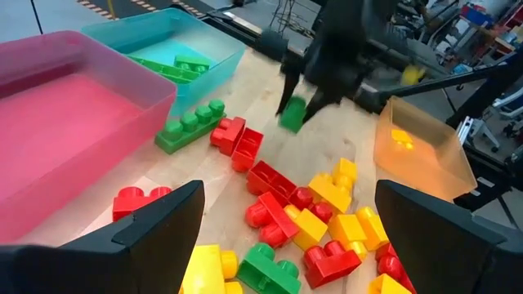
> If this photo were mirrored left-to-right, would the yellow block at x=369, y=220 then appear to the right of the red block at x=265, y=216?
no
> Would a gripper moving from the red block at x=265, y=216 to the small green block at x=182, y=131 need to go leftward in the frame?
yes
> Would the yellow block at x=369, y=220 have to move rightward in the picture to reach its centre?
no
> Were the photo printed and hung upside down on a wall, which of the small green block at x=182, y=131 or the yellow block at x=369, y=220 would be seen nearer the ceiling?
the yellow block
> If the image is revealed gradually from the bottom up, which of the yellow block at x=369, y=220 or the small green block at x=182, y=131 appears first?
the yellow block
